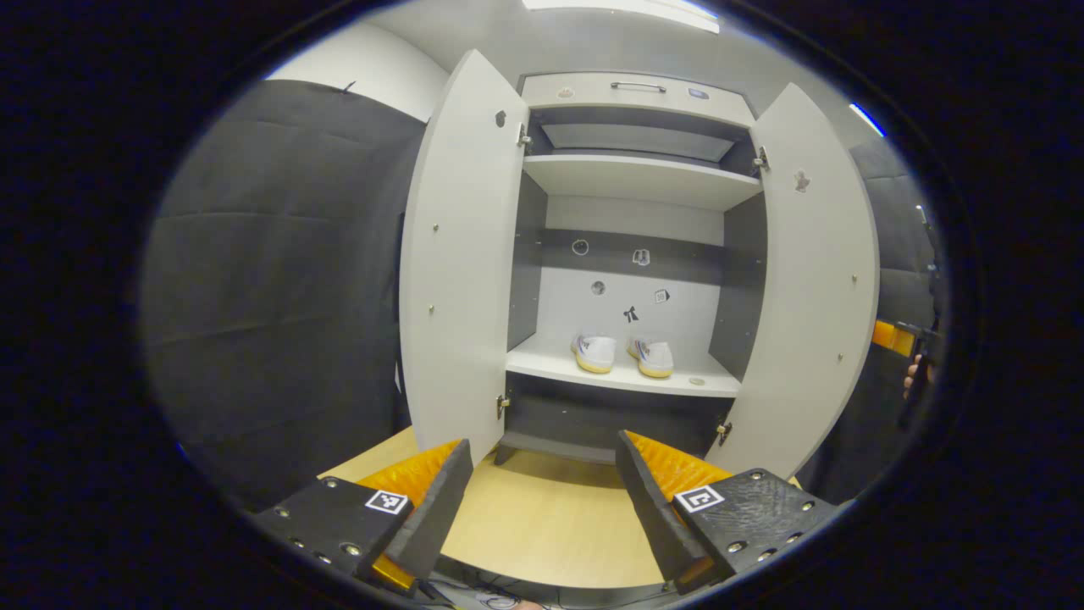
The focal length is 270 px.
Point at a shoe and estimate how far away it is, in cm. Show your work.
Position in the image: (593, 348)
Opposite edges: (572, 350), (614, 356)
Size in pixels = √((614 − 572)² + (356 − 350)²) = 42 px
Real size ≈ 9.2 cm
Distance from the camera = focal length × real size / size in pixels = 270 × 9.2 / 42 = 59.1 cm
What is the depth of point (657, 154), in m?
0.630
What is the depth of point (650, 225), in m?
0.703
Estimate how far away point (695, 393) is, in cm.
47.2
